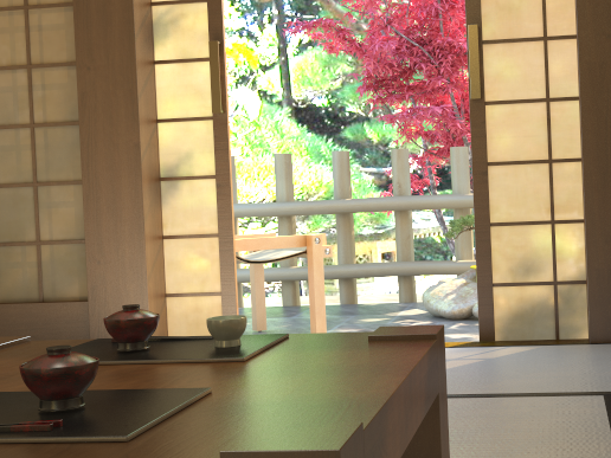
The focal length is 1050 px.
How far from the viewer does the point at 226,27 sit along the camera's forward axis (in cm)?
1045

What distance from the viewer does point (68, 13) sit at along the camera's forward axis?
4.55 m

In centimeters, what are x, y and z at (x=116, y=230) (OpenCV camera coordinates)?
(-77, 0, 444)

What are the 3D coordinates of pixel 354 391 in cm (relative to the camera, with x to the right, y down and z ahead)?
(7, 23, 147)

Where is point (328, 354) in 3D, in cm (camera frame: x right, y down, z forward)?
(4, 22, 183)

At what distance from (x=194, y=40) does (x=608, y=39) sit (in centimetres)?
174

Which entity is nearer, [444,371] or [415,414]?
[415,414]

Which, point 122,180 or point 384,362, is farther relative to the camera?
point 122,180

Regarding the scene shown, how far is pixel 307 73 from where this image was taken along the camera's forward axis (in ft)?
34.5

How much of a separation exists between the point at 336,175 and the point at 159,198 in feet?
8.57

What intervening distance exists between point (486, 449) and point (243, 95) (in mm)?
8291

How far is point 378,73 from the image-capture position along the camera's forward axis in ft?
24.4

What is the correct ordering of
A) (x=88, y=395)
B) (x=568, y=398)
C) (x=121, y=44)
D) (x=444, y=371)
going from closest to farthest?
(x=88, y=395) → (x=444, y=371) → (x=568, y=398) → (x=121, y=44)

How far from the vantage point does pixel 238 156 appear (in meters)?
10.5

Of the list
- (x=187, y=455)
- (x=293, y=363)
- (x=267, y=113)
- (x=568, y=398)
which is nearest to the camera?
(x=187, y=455)

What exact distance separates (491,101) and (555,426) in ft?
6.27

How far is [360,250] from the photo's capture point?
1054 centimetres

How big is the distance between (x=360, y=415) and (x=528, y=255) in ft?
10.0

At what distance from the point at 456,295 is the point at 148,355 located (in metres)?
4.23

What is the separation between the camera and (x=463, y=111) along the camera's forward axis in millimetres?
8106

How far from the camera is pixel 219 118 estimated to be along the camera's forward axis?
4517 millimetres

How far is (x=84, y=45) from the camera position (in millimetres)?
4441

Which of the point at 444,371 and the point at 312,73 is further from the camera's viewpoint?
the point at 312,73
